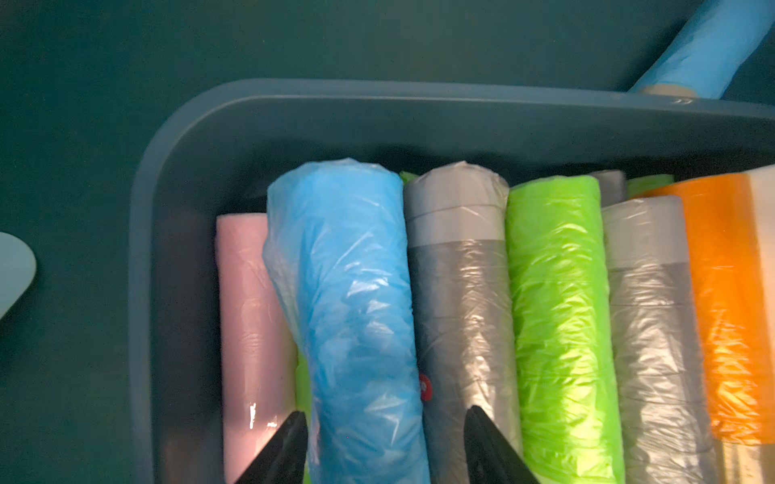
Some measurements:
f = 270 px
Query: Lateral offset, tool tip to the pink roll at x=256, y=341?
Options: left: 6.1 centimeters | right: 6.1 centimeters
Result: left: 6.1 centimeters
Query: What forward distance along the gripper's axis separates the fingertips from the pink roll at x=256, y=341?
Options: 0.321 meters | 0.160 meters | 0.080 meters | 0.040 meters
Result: 0.040 meters
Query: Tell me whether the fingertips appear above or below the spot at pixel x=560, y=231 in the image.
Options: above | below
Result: below
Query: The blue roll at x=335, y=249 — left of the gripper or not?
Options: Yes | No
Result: Yes
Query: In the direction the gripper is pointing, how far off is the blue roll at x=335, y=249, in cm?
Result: 2.2 centimeters
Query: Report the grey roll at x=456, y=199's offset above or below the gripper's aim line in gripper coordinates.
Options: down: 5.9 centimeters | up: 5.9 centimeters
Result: up: 5.9 centimeters
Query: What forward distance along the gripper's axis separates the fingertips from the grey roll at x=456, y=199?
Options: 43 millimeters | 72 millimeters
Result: 43 millimeters
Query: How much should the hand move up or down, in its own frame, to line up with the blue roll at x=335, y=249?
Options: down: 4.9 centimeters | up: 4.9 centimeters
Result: up: 4.9 centimeters
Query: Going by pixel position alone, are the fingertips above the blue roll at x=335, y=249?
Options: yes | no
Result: no
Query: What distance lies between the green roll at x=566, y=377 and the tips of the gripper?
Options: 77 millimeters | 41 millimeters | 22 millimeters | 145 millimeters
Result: 77 millimeters
